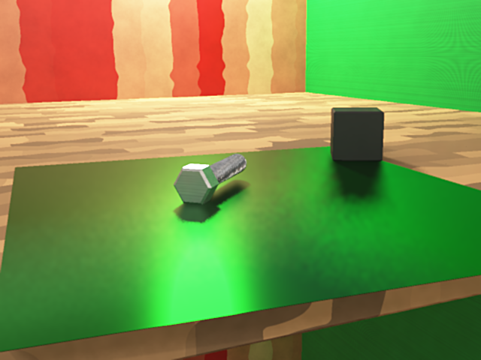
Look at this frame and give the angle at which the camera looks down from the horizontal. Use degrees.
12
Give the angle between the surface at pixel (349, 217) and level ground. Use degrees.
0
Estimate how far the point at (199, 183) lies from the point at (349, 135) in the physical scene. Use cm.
20.5
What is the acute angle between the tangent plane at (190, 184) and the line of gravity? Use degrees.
0
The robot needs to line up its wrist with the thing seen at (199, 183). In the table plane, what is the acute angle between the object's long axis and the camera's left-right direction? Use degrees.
70
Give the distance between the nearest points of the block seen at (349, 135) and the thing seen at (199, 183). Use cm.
11.0
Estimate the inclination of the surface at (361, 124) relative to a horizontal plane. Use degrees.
90
